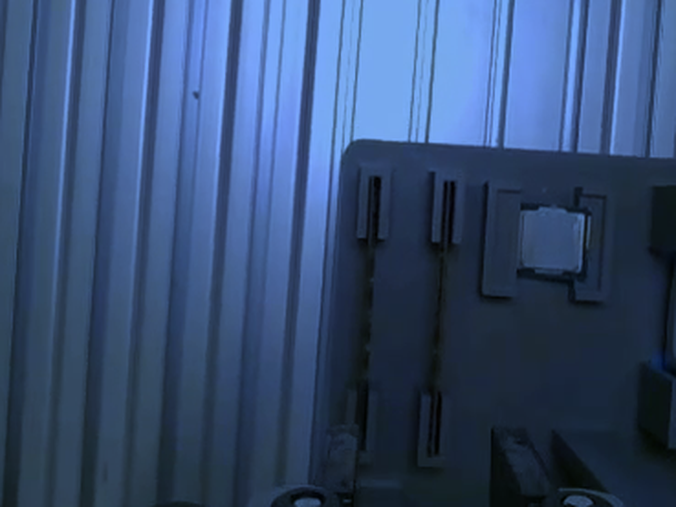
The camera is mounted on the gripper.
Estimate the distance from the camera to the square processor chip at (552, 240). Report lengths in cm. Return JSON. {"value_cm": 35.7}
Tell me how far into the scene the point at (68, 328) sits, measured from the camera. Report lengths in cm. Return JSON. {"value_cm": 38.0}
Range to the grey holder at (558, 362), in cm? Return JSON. {"value_cm": 36.9}
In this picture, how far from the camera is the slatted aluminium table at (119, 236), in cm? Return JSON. {"value_cm": 37.7}
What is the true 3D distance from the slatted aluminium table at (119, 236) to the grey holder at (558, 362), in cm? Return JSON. {"value_cm": 23.4}
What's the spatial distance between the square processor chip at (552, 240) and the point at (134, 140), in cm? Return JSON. {"value_cm": 21.8}
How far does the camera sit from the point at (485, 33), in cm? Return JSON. {"value_cm": 36.5}
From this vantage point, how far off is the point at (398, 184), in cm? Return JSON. {"value_cm": 36.4}
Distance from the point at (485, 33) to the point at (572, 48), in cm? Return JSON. {"value_cm": 4.7}
